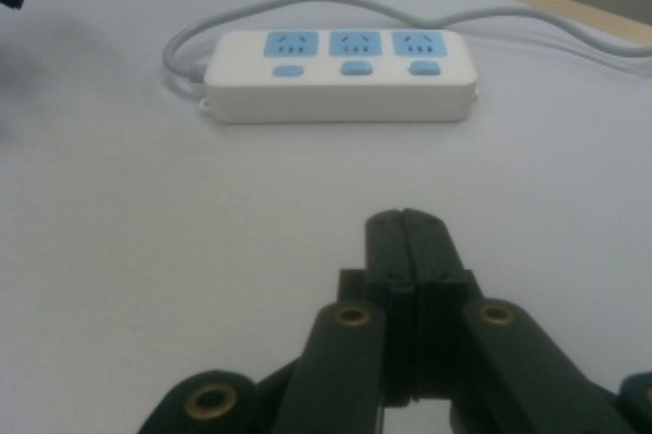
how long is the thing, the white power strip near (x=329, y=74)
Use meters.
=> 0.164 m
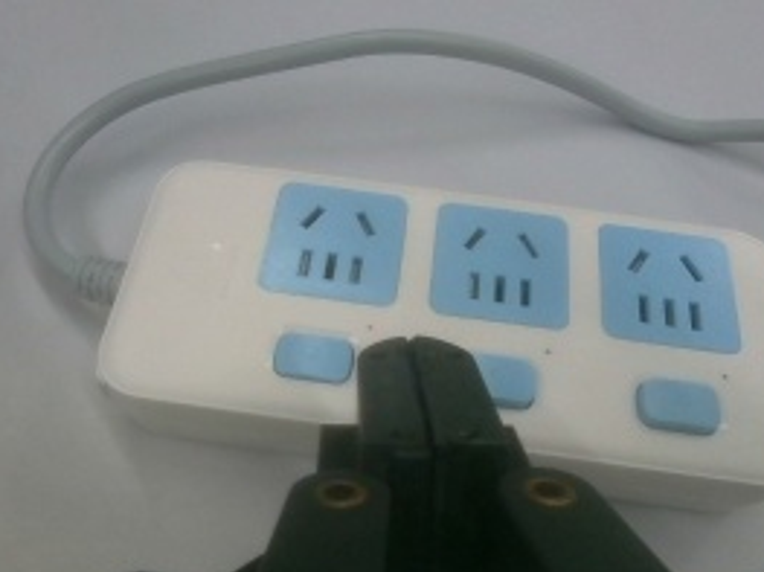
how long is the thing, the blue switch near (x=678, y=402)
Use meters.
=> 0.019 m
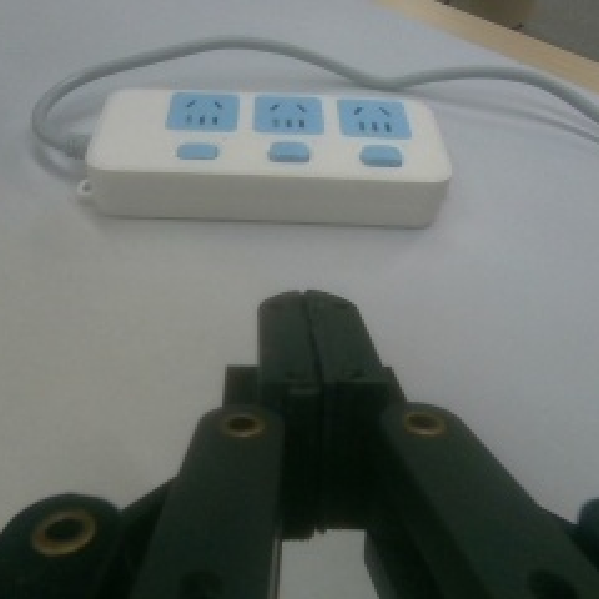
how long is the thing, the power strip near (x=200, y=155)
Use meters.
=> 0.166 m
